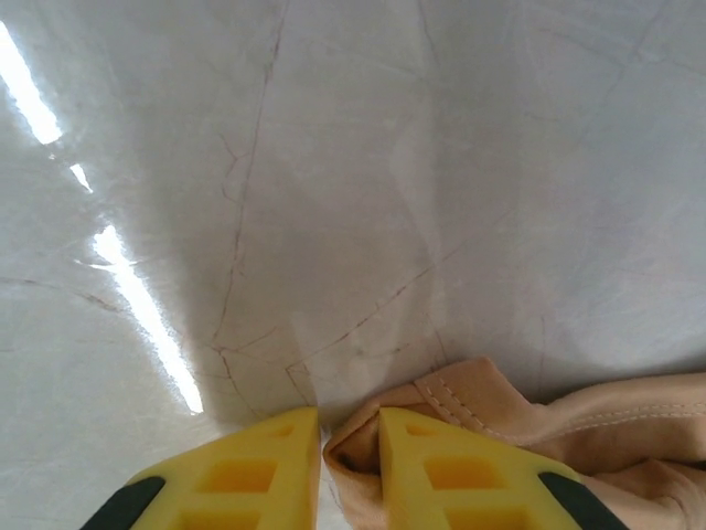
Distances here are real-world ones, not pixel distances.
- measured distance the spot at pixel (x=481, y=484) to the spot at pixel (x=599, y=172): 6 centimeters.
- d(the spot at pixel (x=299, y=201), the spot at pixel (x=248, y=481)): 5 centimeters.
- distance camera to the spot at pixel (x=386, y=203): 7 centimeters.
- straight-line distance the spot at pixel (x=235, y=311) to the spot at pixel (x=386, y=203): 3 centimeters.
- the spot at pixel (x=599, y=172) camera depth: 7 centimeters.
